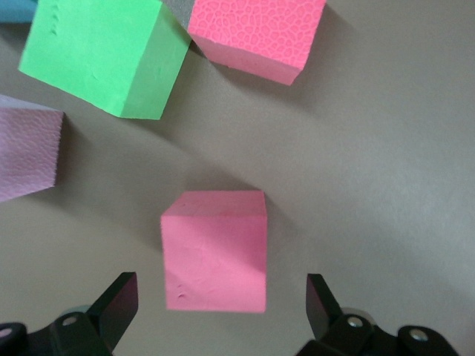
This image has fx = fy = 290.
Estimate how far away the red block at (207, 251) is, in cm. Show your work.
Physical size ~ 5.9 cm
Endpoints: (163, 251), (266, 251)
Size in the image = 266 - 163 = 103 px
Depth = focal length * physical size / size in the image = 290 * 5.9 / 103 = 16.6 cm
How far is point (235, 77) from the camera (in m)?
0.199
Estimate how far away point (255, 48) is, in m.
0.140
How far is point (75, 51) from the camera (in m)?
0.147
